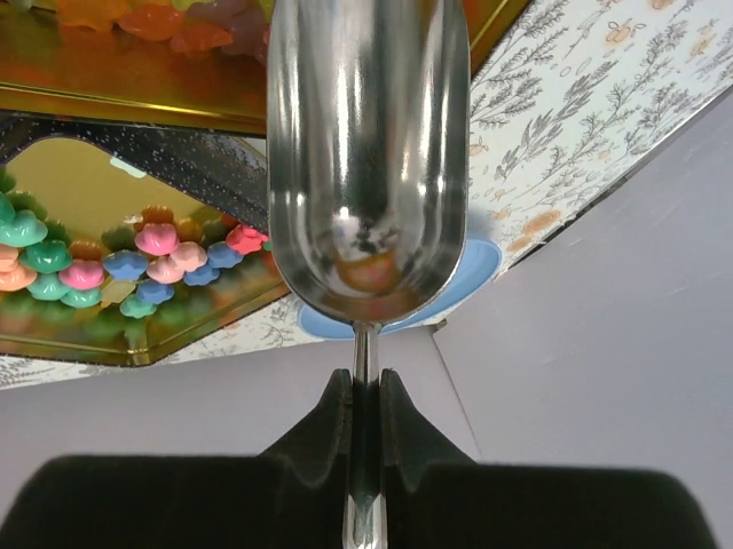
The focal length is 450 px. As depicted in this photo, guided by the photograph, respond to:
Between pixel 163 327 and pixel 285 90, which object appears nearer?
pixel 285 90

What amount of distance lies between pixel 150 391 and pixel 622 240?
52.2 cm

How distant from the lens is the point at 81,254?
0.274m

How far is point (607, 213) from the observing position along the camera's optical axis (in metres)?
0.454

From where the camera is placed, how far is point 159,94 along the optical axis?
14.7cm

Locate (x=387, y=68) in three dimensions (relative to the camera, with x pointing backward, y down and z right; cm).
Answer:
(-9.8, -4.6, 0.5)

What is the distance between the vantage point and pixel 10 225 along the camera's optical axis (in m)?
0.226

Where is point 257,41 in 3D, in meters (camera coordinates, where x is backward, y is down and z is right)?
(-0.173, -0.092, -0.043)

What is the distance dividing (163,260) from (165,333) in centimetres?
7.4

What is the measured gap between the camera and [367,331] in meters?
0.114

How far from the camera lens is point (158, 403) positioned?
0.494 metres

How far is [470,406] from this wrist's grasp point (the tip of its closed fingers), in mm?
556

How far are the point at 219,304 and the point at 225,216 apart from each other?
7.1 cm

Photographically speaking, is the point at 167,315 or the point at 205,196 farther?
the point at 167,315

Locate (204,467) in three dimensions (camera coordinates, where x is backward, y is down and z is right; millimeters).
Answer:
(-32, 14, -12)

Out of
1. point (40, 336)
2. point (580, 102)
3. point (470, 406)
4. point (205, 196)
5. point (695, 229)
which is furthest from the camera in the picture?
point (470, 406)

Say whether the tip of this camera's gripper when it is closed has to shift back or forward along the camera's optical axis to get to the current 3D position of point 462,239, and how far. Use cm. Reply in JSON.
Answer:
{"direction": "back", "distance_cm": 3.3}

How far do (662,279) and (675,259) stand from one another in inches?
0.87

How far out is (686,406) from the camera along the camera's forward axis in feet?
1.321

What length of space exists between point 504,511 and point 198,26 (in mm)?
184

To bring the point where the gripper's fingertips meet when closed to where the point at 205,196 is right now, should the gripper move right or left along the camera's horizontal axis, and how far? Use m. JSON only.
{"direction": "left", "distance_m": 0.068}

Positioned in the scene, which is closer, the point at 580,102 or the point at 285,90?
the point at 285,90

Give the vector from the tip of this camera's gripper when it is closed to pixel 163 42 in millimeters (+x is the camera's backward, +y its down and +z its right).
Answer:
(-5, -101, -69)

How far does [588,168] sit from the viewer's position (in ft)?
1.347

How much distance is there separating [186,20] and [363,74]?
9.9 cm

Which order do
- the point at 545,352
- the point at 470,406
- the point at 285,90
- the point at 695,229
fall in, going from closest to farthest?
the point at 285,90
the point at 695,229
the point at 545,352
the point at 470,406

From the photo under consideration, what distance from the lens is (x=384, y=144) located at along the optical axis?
0.349 ft
